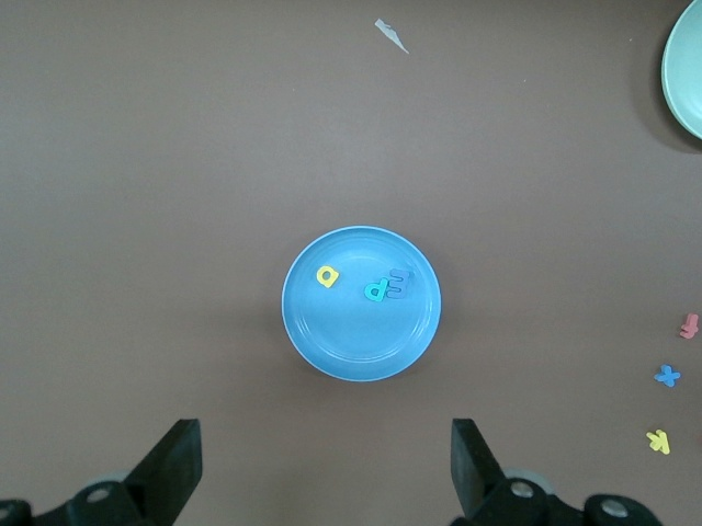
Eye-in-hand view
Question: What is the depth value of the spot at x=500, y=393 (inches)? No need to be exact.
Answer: 22 inches.

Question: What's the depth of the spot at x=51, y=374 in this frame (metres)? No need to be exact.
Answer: 0.56 metres.

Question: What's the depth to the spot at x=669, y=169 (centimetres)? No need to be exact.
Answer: 54 centimetres.

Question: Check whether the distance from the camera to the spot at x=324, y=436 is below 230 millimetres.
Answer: Nope.

